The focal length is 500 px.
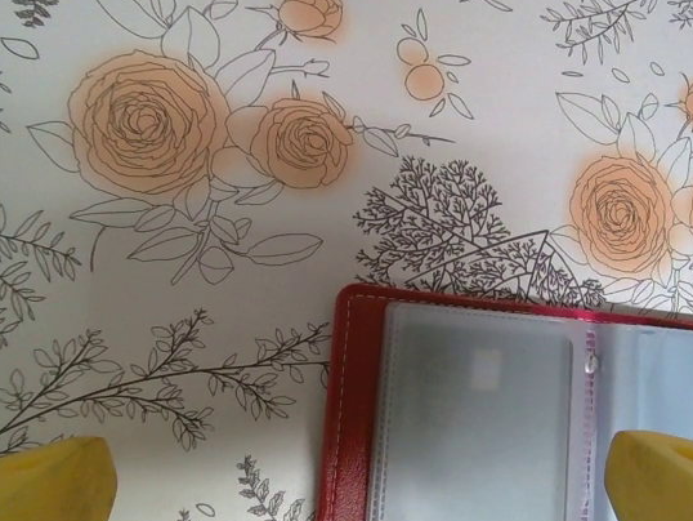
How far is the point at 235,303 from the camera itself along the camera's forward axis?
134 mm

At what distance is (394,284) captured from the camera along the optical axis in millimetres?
146

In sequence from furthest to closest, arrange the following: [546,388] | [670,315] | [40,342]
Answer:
[670,315] > [546,388] > [40,342]

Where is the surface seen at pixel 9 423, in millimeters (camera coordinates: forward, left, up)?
(119, 81, -39)

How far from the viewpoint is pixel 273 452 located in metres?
0.131

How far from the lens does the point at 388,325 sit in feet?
0.444

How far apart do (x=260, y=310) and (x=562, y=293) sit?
0.094m

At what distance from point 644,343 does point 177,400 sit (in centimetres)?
13.8

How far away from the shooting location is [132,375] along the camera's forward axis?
0.126 metres

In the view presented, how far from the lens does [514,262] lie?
155 mm

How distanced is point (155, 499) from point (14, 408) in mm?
40

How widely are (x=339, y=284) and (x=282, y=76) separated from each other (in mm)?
61

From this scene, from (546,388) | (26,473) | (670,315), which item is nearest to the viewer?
(26,473)

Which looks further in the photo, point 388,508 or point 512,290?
point 512,290

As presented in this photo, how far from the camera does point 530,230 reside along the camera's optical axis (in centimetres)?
15.5

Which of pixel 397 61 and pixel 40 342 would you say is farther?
pixel 397 61

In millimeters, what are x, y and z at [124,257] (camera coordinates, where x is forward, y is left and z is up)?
(129, 57, 1)

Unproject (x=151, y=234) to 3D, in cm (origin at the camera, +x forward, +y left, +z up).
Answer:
(13.1, 5.1, 0.7)

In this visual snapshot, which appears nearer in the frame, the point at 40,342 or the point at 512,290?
the point at 40,342

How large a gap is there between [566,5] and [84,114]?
154mm

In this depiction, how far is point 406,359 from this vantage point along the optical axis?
0.438 feet

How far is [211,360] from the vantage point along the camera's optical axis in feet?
0.429

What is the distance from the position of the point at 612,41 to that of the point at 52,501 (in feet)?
0.654
